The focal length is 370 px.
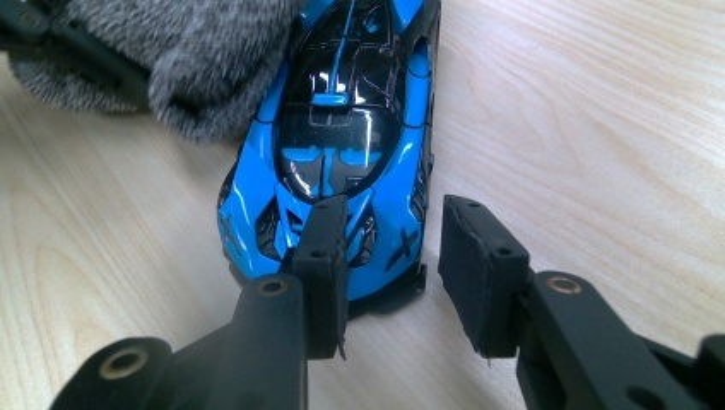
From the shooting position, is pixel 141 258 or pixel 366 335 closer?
pixel 366 335

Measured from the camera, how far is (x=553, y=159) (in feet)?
0.45

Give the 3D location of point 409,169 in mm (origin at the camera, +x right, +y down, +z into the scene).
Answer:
(15, -11, 116)

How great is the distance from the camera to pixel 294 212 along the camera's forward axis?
116 mm

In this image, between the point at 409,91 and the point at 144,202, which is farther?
the point at 144,202

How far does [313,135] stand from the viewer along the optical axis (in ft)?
0.41

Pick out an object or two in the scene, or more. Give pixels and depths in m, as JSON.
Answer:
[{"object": "car", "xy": [342, 128], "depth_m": 0.122}, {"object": "cloth", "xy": [197, 69], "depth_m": 0.123}]

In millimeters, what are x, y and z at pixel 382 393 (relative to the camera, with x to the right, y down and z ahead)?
(6, 56, 109)

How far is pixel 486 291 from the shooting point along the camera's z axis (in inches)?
2.84

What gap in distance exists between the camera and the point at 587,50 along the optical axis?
161 mm

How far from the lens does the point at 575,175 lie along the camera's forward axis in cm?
13.4

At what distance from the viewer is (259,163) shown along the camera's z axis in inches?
4.86

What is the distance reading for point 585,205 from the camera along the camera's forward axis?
128mm

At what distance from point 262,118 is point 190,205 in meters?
0.05

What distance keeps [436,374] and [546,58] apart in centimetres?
13.8

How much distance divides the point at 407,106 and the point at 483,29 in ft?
0.27

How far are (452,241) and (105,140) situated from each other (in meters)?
0.17
